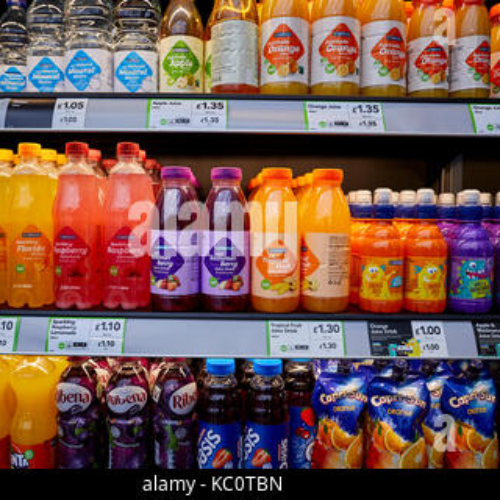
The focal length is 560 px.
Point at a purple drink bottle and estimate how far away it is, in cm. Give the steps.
Pixel: (471, 260)
Opposite edges: (471, 189), (471, 311)
Apparent span = 311 − 189 = 122 px
True span ≈ 17.0 cm
Distance = focal length × true span ÷ apparent span = 560 × 17.0 ÷ 122 = 78.0 cm
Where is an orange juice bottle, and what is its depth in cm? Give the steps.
Pixel: (275, 244)
Opposite edges: (275, 169), (275, 311)
Apparent span = 311 − 169 = 142 px
True span ≈ 19.8 cm
Distance = focal length × true span ÷ apparent span = 560 × 19.8 ÷ 142 = 78.1 cm
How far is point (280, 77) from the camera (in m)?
0.776
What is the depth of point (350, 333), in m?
0.734
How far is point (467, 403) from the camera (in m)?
0.857
